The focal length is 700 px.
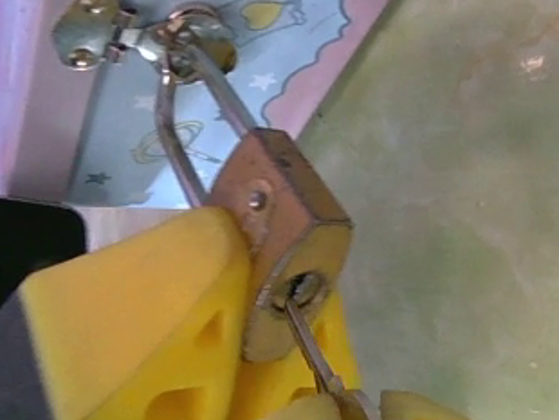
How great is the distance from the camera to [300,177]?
11.0 cm

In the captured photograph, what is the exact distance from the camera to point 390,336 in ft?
0.595

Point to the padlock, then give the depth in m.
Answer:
[280, 219], 0.107 m

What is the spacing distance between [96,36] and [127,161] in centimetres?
5.0

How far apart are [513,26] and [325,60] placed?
0.054 m

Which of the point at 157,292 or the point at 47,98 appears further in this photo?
the point at 47,98

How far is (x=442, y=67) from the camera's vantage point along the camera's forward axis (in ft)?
0.515

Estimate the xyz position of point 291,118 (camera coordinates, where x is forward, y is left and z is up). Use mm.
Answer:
(199, -4, 26)

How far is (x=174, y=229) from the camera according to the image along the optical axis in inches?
4.60

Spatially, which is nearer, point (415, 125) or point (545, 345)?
point (545, 345)

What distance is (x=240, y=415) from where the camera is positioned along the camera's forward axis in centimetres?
12.2

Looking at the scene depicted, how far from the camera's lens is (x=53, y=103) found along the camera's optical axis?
0.168 metres

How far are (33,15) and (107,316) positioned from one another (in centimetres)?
7.0

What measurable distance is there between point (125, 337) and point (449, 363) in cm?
8.2

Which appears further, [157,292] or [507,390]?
[507,390]

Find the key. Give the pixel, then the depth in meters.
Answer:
[321, 357], 0.106 meters

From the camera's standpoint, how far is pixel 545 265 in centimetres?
13.3

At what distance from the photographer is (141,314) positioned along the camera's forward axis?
0.110 m

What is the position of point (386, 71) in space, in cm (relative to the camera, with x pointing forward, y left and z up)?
(17.7, -2.8, 3.6)
